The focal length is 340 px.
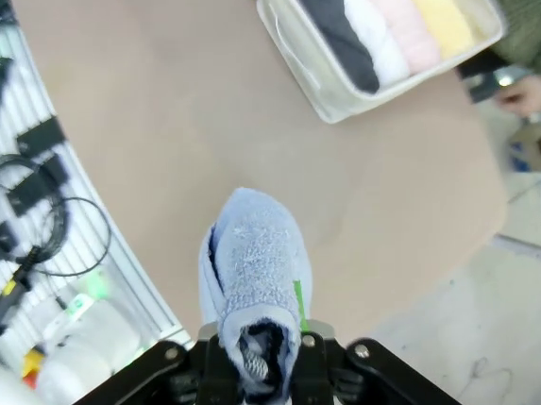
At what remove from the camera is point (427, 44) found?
0.41 metres

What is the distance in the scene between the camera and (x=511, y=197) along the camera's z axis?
157.5 cm

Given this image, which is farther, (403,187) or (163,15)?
(403,187)

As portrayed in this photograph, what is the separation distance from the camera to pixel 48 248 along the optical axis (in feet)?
1.88

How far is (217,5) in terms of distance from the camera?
1.449ft

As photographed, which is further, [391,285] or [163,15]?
[391,285]

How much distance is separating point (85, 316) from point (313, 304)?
0.40 metres

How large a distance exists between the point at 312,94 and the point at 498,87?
104.3 cm

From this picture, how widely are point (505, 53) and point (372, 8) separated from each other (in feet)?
1.02

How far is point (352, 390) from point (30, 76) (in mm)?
743

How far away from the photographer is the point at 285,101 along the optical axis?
0.47m

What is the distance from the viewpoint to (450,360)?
64.68 inches

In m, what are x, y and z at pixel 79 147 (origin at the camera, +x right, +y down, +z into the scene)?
(-0.274, -0.081, 0.439)

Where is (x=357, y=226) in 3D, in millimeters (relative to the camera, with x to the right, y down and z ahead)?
(130, 35, 503)

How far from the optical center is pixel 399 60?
408mm

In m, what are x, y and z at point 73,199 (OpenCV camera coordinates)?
(-0.374, -0.007, 0.579)

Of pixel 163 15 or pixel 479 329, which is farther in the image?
pixel 479 329

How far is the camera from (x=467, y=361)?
65.65 inches

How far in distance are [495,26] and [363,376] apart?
0.50m

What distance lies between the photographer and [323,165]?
1.595ft

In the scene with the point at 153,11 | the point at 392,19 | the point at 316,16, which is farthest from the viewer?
the point at 153,11

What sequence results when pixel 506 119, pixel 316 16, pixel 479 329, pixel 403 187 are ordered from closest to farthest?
pixel 316 16
pixel 403 187
pixel 506 119
pixel 479 329

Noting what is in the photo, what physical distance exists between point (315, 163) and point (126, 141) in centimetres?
27.0
